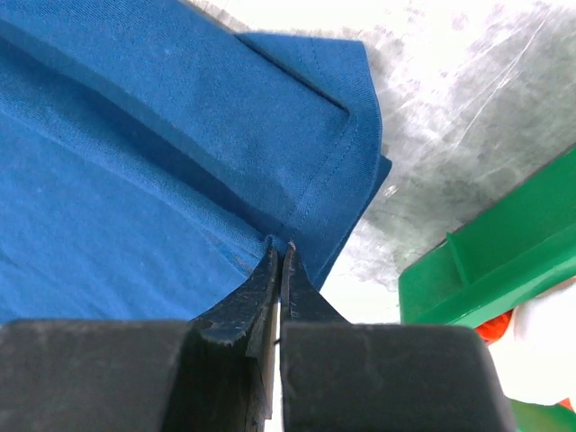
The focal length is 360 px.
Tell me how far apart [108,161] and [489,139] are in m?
0.18

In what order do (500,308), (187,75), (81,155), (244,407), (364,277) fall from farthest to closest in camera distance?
1. (364,277)
2. (81,155)
3. (187,75)
4. (500,308)
5. (244,407)

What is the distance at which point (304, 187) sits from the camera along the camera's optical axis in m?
0.17

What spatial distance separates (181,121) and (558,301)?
175 millimetres

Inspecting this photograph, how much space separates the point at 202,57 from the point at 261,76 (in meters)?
0.03

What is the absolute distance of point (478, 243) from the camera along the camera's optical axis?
17.2 centimetres

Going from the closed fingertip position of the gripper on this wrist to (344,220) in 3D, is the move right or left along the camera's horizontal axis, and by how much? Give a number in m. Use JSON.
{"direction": "right", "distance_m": 0.029}

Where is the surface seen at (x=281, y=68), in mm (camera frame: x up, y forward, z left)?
(64, 155, 6)

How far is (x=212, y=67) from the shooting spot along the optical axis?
0.509ft

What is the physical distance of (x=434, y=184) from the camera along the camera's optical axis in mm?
179

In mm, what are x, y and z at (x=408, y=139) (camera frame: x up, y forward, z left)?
(35, 167, -53)

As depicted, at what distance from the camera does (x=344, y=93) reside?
0.15 metres

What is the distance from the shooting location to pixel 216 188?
184mm

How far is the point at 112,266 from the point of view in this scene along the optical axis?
240mm

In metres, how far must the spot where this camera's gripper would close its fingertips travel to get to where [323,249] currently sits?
0.03

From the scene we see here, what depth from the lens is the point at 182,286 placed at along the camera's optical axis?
241mm

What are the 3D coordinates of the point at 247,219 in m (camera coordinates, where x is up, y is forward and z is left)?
(-0.003, 0.186, 0.025)

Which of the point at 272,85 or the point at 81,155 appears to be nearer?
the point at 272,85

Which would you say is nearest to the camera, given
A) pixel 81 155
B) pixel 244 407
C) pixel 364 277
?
pixel 244 407

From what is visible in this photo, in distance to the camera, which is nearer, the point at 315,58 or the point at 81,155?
the point at 315,58

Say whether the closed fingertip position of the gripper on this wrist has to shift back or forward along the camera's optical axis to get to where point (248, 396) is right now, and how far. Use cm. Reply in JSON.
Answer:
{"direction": "back", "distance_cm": 8.5}

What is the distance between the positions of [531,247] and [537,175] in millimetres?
45

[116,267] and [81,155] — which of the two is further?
[116,267]

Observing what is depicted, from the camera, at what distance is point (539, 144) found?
16.0cm

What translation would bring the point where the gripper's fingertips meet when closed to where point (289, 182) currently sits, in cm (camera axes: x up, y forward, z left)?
(3.4, 2.8, -0.2)

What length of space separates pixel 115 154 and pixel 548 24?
0.20 metres

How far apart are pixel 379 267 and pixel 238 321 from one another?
157 millimetres
